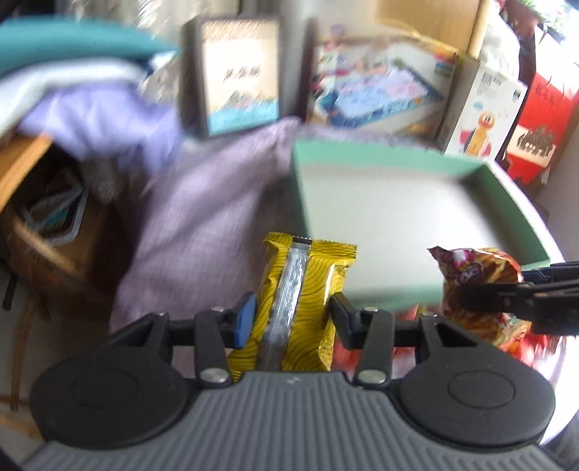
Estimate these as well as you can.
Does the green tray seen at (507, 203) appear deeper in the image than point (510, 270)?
Yep
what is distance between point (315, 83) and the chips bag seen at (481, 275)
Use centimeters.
~44.9 centimeters
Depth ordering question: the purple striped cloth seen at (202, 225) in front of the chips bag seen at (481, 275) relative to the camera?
Nope
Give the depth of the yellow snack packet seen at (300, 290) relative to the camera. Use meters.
~0.142 meters
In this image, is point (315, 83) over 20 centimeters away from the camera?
Yep
